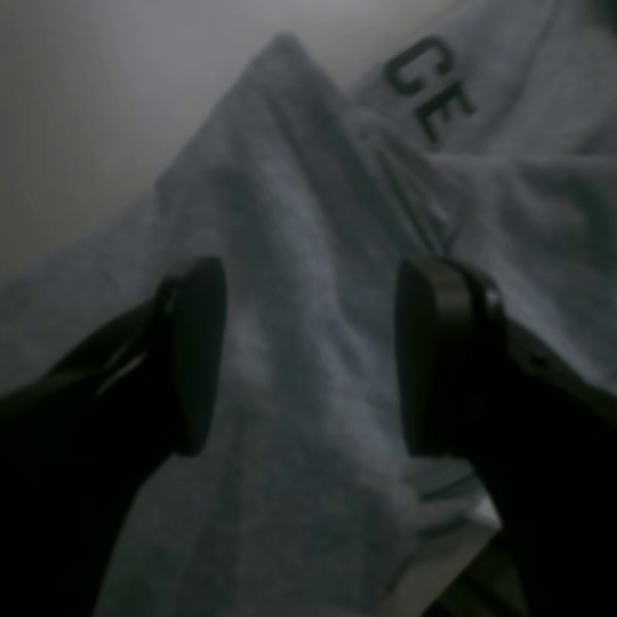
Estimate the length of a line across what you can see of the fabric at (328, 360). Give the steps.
Actual size ≈ 19.2 cm
Endpoints: (174, 162), (456, 523)
Size in pixels = √((456 - 174)² + (523 - 162)²) = 458 px
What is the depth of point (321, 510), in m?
0.183
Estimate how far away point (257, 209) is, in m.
0.186
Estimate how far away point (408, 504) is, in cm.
19.0
